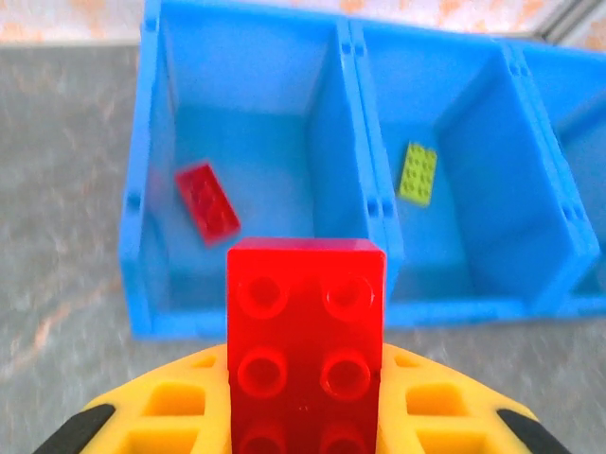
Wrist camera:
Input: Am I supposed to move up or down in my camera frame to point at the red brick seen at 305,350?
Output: Up
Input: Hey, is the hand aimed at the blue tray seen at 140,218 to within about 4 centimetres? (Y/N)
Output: N
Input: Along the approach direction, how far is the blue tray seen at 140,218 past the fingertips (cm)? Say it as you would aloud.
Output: Eleven centimetres
